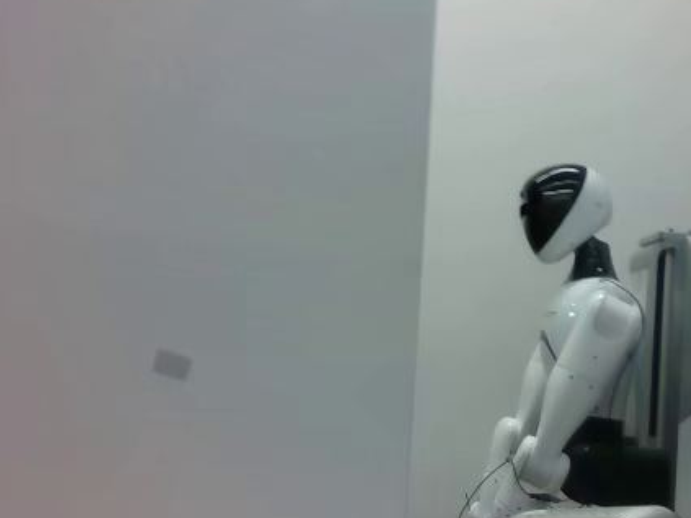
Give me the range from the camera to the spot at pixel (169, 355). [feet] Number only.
2.7
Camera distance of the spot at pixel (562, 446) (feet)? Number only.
6.4
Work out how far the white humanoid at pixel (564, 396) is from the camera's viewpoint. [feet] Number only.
6.3
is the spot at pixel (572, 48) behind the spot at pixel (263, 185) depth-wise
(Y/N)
Y
